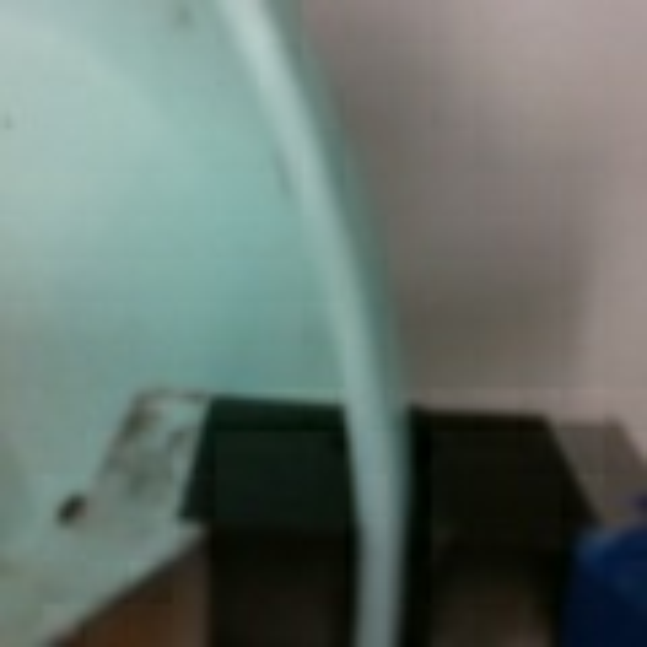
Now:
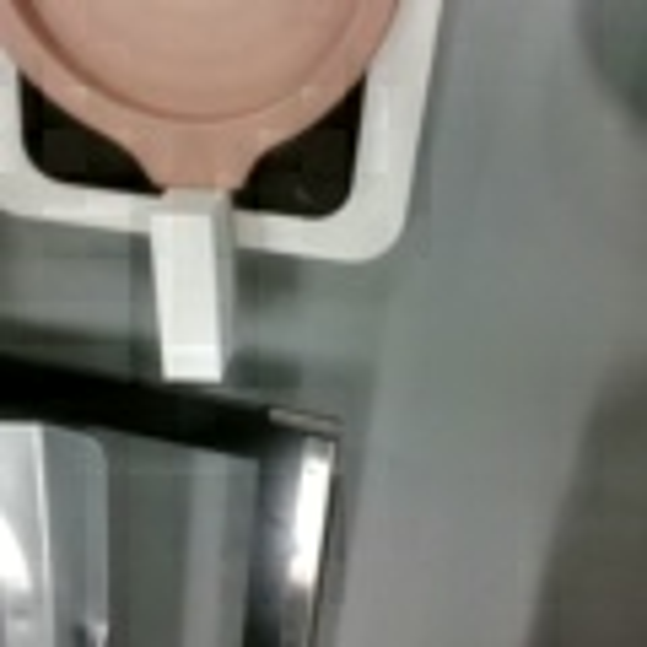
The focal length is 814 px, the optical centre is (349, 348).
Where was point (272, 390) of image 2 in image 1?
out of view
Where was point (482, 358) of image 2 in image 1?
out of view
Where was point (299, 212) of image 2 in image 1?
out of view
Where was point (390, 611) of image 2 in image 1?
out of view
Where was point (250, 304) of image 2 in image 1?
out of view
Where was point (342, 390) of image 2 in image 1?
out of view
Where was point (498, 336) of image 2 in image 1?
out of view
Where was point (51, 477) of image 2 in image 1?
out of view
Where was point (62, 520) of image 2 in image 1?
out of view
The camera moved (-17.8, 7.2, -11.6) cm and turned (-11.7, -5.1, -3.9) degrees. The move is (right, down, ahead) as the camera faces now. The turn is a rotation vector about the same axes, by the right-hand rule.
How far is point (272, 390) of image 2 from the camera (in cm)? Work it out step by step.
In image 1: out of view, so can't triangulate
Depth ≈ 35.7 cm
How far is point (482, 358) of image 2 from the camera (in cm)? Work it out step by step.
In image 1: out of view, so can't triangulate
Depth ≈ 34.3 cm
